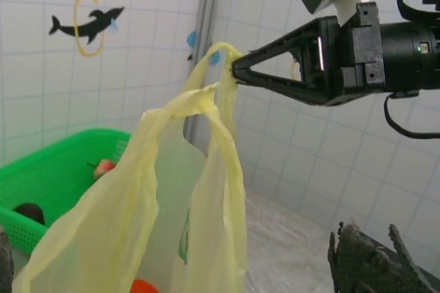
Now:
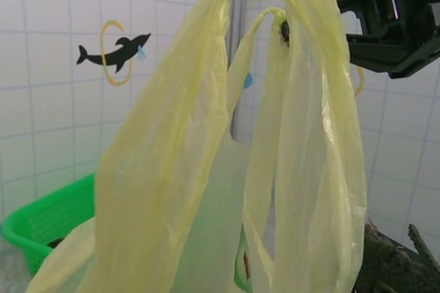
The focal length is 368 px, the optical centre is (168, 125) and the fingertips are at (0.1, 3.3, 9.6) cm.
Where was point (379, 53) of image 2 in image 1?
[308, 96]
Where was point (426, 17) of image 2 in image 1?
[339, 76]
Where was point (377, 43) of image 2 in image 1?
[306, 89]
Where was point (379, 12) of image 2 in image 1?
[310, 61]
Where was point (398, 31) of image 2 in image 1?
[321, 81]
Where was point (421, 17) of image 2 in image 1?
[337, 74]
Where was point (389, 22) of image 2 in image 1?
[315, 72]
